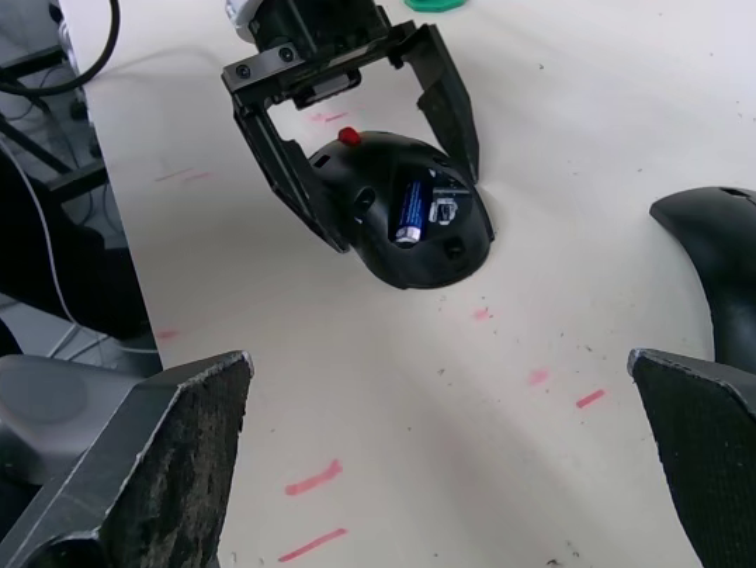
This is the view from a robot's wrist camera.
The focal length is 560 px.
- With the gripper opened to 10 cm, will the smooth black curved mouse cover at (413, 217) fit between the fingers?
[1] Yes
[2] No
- 1
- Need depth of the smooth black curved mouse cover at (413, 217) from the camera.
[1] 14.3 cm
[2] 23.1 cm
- 2
